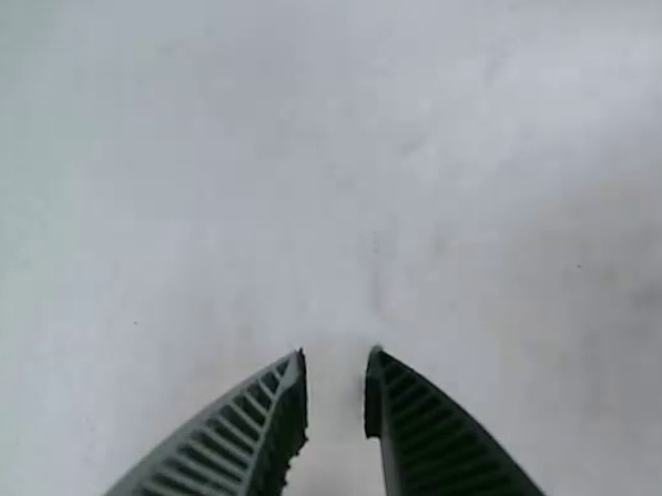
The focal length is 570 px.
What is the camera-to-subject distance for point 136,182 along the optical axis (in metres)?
0.246

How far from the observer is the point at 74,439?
205 millimetres

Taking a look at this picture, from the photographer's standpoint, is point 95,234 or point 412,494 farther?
point 95,234

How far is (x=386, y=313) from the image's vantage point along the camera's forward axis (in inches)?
6.68

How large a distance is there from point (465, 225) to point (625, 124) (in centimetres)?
5.2

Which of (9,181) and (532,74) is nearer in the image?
(532,74)

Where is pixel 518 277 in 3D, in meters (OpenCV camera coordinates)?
(0.051, 0.008, 0.156)

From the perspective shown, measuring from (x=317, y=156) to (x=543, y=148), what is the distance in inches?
3.06

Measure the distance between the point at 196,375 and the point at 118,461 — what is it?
0.039 meters

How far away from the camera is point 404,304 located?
6.63 inches

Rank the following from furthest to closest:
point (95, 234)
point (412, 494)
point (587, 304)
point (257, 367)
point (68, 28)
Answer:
1. point (68, 28)
2. point (95, 234)
3. point (257, 367)
4. point (587, 304)
5. point (412, 494)

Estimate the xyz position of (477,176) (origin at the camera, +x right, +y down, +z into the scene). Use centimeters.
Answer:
(4.5, -2.2, 17.5)

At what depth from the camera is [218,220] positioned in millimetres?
216

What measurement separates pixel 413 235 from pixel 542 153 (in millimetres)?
44

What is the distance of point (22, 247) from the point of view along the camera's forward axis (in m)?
0.263

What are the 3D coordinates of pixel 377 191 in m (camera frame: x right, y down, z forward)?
(0.015, -0.019, 0.189)

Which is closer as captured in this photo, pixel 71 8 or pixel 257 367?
pixel 257 367

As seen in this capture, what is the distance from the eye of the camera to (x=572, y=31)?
180 millimetres

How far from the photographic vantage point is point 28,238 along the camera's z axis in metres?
0.264

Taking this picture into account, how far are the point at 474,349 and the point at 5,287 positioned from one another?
0.210 metres

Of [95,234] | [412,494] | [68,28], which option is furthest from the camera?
[68,28]

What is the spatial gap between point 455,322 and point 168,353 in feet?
0.334

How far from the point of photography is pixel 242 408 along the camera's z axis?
0.110m
